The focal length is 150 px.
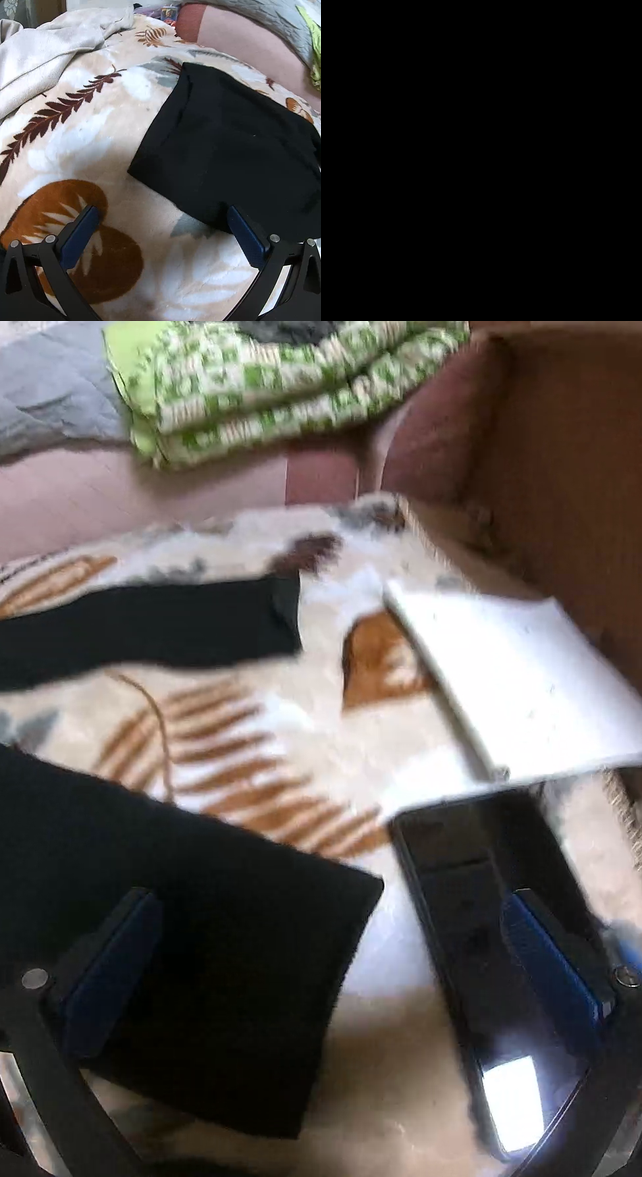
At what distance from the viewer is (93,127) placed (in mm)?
141

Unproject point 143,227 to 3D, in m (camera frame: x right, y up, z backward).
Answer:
(-0.013, -0.051, -0.108)

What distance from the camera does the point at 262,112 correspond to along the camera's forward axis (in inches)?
7.17

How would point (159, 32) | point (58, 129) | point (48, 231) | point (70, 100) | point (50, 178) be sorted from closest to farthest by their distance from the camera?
point (48, 231) < point (50, 178) < point (58, 129) < point (70, 100) < point (159, 32)

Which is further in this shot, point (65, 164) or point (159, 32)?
point (159, 32)

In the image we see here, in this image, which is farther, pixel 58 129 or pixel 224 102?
pixel 224 102

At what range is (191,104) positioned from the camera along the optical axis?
0.555 ft

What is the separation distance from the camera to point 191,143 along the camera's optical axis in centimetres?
14.2

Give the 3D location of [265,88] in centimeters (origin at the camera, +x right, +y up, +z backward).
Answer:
(25.4, 17.6, -27.4)

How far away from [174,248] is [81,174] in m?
0.099

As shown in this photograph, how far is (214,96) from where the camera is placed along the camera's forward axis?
186mm

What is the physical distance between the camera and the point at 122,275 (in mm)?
86

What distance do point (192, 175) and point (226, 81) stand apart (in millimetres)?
184

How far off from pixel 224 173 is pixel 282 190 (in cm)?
7.7

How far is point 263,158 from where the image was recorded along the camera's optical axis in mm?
139

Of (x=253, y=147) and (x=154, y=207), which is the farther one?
(x=253, y=147)

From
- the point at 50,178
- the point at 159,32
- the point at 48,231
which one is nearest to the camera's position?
the point at 48,231

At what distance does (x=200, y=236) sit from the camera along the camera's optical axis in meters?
0.110

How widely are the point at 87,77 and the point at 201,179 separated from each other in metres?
0.215

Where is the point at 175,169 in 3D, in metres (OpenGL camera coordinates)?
(0.012, -0.008, -0.128)

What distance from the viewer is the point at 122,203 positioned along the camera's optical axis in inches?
4.53

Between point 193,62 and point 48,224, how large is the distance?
34.7 cm

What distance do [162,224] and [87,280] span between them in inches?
3.03
